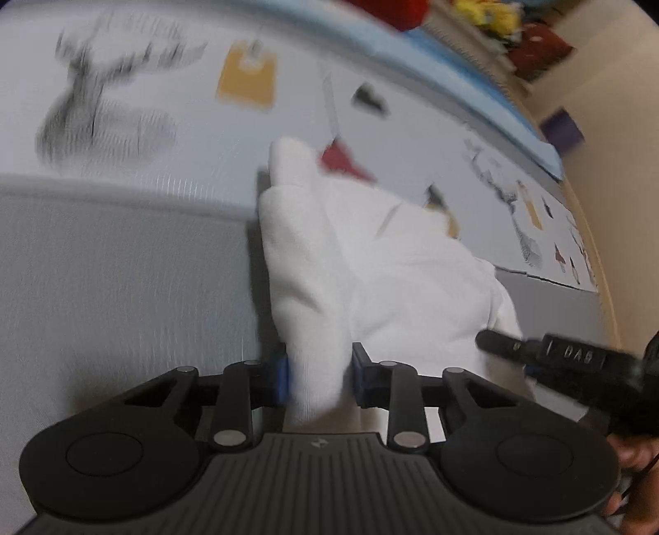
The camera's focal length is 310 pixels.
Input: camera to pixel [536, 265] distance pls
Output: about 17.5 inches
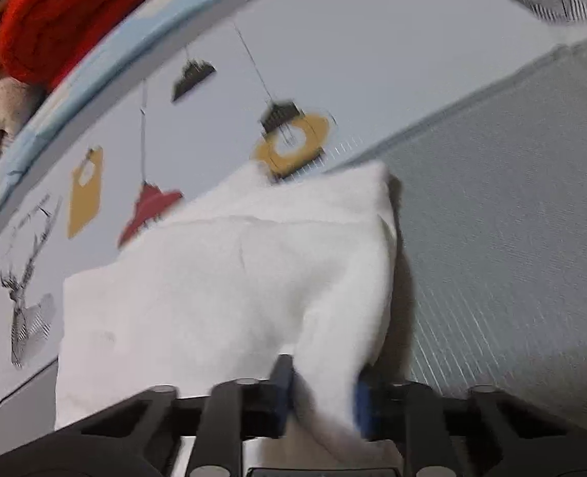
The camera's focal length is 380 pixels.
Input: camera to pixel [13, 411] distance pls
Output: about 12.5 inches
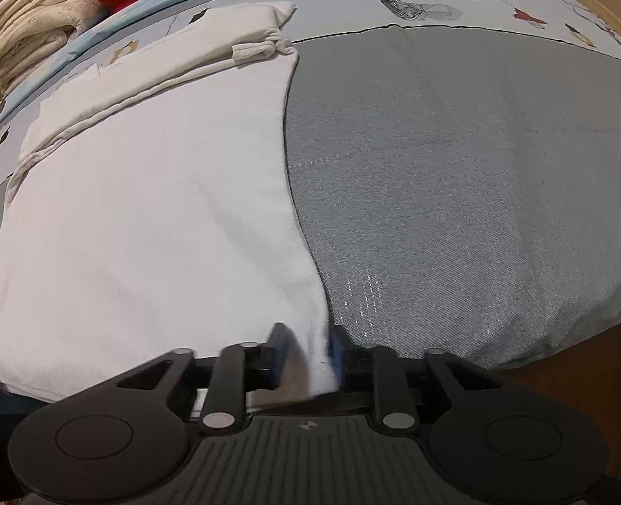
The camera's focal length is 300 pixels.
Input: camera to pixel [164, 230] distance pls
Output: about 8.1 inches
